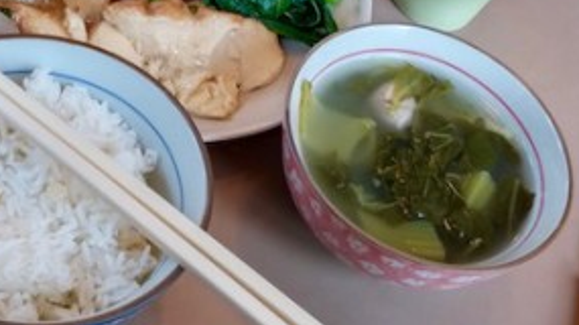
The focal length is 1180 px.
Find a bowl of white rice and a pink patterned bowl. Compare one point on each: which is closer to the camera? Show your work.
Bowl of white rice: pixel (21, 196), depth: about 40.4 cm
Pink patterned bowl: pixel (480, 94), depth: about 46.0 cm
Comparison: 40.4 < 46.0
Answer: bowl of white rice
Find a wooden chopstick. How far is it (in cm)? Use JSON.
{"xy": [116, 185], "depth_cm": 37.5}
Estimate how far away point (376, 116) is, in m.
0.456
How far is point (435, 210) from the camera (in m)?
0.433
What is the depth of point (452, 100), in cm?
46.3
